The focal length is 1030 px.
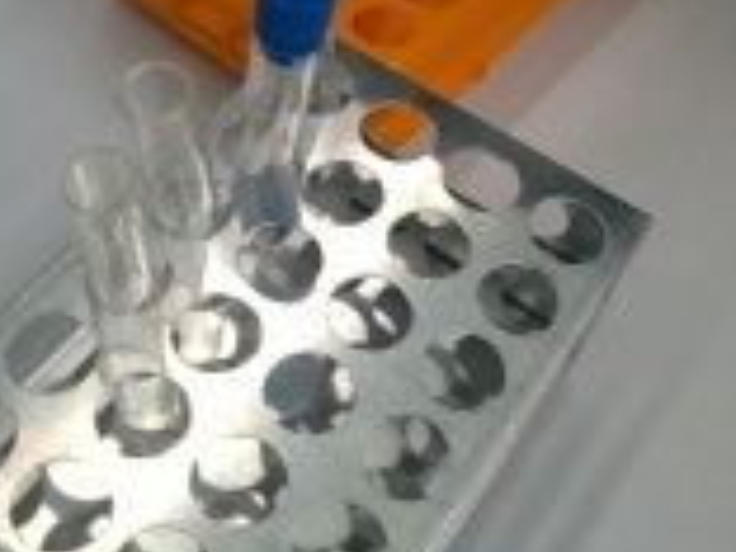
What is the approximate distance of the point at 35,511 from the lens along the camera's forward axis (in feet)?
0.623

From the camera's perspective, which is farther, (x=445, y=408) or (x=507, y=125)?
(x=507, y=125)

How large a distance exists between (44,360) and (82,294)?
0.017 meters

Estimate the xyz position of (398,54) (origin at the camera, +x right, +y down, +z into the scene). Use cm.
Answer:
(0.9, -6.3, 29.7)

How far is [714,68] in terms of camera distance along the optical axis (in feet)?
1.242

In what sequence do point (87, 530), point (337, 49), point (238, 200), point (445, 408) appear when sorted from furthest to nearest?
point (337, 49) → point (238, 200) → point (445, 408) → point (87, 530)

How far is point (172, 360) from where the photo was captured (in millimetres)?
209

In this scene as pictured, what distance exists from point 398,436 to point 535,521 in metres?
0.089

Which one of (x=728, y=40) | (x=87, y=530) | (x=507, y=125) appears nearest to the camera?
(x=87, y=530)

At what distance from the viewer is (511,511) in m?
0.278

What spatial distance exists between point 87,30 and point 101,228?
0.595ft

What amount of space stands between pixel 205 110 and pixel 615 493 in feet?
0.582

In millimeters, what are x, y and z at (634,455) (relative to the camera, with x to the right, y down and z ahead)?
(77, 52, 291)

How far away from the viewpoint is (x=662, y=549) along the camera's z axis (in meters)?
0.276

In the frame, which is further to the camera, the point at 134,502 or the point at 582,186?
the point at 582,186

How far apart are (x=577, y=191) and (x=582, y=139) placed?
0.115 metres

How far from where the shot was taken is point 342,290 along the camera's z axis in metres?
0.224

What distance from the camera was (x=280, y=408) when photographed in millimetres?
207

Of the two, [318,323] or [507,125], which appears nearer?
[318,323]

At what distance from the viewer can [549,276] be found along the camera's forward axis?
229mm

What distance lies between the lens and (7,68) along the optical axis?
34.2 centimetres

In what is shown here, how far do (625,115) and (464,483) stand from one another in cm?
20.0

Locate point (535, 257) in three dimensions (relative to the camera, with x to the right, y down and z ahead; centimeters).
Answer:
(3.8, -0.4, 23.1)
